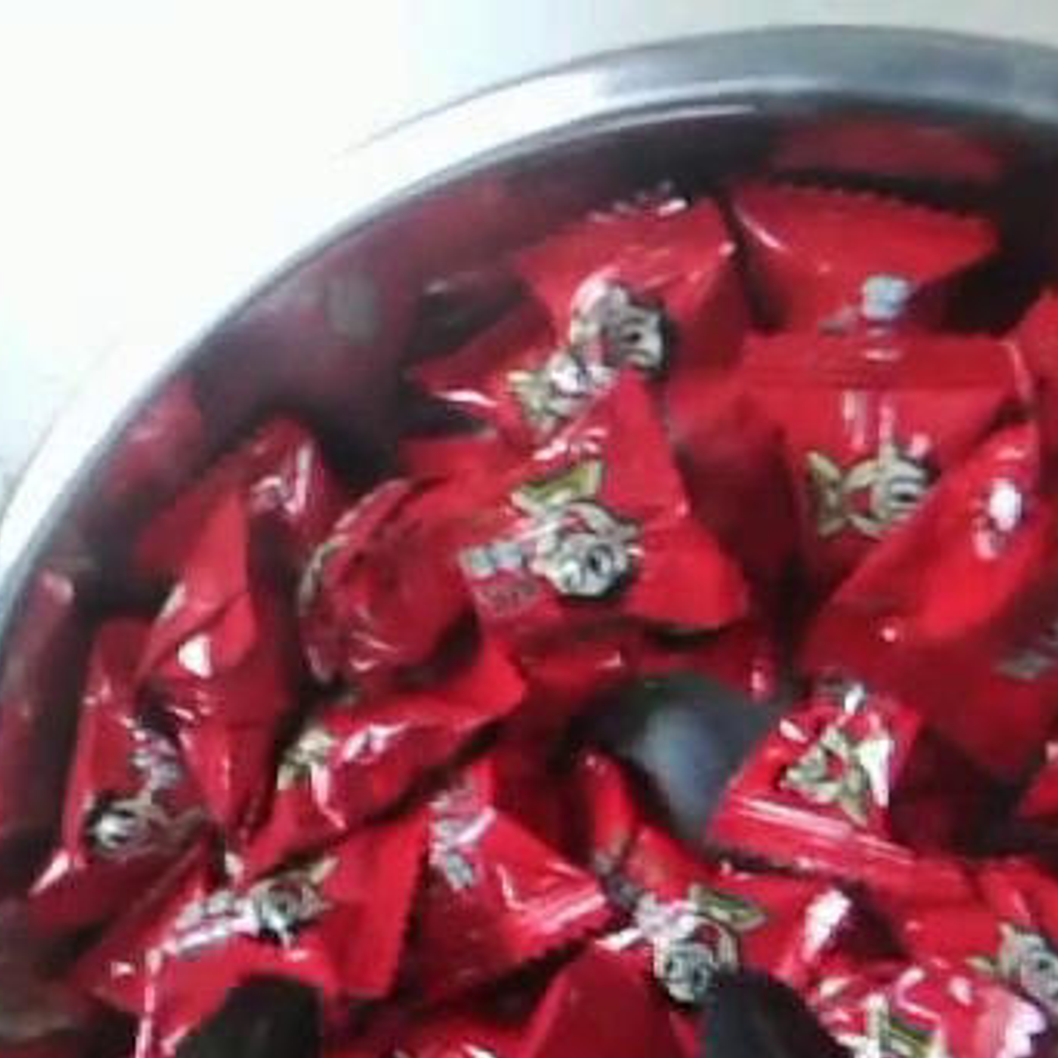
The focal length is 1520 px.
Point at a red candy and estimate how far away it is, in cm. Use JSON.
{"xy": [840, 260], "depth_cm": 17.2}
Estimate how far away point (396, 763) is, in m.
0.20
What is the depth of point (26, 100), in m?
0.24
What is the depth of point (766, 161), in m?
0.17
